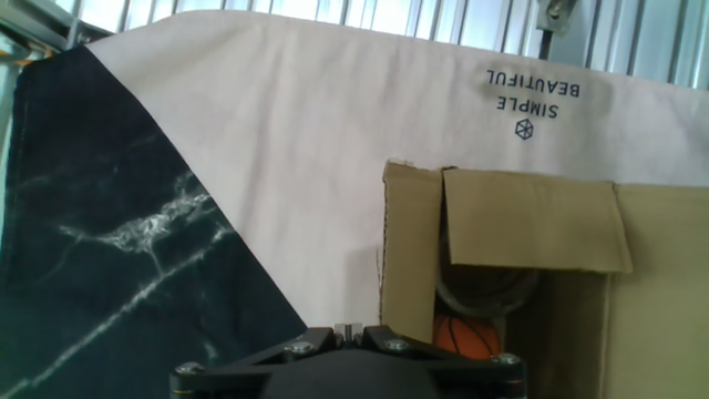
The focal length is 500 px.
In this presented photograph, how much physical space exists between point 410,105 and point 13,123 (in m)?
0.309

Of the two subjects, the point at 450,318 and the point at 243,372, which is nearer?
the point at 243,372

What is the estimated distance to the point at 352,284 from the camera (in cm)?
42.7

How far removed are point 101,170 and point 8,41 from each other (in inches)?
4.94

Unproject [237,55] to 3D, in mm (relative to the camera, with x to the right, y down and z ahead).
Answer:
(-100, -116, 419)

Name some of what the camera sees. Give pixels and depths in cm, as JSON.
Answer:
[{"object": "orange ball", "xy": [465, 333], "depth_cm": 37.6}]

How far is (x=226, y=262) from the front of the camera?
0.417 m

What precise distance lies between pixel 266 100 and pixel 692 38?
39.0cm

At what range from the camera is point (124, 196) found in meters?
0.414

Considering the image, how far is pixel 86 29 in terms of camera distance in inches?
15.27

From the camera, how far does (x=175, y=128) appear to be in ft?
1.366

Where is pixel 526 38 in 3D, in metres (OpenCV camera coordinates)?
(0.150, -0.139, 0.446)

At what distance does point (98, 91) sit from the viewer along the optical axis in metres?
0.392

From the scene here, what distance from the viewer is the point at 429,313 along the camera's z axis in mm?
276

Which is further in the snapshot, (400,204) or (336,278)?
(336,278)

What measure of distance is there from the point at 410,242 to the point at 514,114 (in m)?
0.223

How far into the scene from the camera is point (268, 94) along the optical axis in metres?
0.422

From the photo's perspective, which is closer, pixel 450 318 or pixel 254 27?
pixel 450 318
